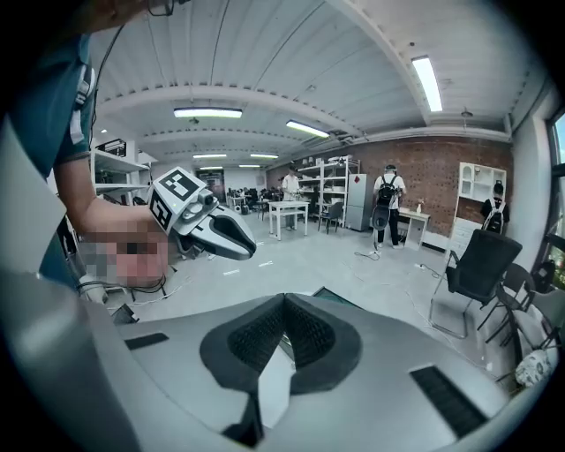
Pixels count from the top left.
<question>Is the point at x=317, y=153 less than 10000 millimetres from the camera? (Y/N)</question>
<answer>Y.</answer>
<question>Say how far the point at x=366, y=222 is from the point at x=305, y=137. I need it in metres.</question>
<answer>3.72 metres.</answer>
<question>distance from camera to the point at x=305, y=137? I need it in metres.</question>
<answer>4.39 metres.</answer>
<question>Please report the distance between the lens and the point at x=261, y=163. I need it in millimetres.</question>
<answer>6499 millimetres.</answer>
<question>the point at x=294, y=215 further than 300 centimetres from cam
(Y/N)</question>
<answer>Y.</answer>
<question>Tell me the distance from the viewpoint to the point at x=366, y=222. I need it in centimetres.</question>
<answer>373 centimetres.</answer>
